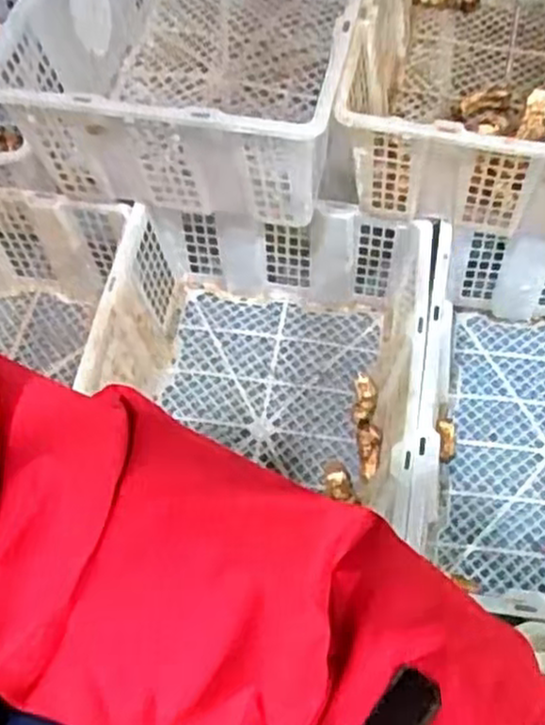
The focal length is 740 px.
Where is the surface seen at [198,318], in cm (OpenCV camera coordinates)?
(-9.5, -5.5, 101.0)

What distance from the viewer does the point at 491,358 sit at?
0.928 metres

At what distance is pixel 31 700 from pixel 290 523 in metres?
0.127

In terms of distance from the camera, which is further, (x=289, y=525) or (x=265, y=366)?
(x=265, y=366)

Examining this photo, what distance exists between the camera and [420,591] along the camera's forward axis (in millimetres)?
298

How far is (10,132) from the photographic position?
1.227 m

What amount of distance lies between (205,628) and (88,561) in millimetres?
52

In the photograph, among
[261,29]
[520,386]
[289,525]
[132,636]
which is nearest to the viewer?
[132,636]

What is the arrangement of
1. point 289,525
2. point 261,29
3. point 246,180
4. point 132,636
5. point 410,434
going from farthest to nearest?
point 261,29, point 246,180, point 410,434, point 289,525, point 132,636

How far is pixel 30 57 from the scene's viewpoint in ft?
2.689

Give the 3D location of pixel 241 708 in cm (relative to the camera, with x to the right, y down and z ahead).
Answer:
(-1.1, 13.0, 27.2)

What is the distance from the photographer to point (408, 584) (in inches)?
11.85

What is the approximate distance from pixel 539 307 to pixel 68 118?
595 millimetres

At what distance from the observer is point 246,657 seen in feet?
0.894

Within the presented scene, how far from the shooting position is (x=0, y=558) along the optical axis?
283 millimetres

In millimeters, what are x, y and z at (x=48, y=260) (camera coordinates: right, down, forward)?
(-288, -128, 1023)

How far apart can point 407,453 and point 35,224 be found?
0.562 m

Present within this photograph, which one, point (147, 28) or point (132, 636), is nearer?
point (132, 636)

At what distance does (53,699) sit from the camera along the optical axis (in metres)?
0.305

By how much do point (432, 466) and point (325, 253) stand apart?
1.094 feet

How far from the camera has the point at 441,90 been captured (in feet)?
3.087

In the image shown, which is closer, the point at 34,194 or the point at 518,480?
the point at 518,480

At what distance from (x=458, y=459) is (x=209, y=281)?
411 mm
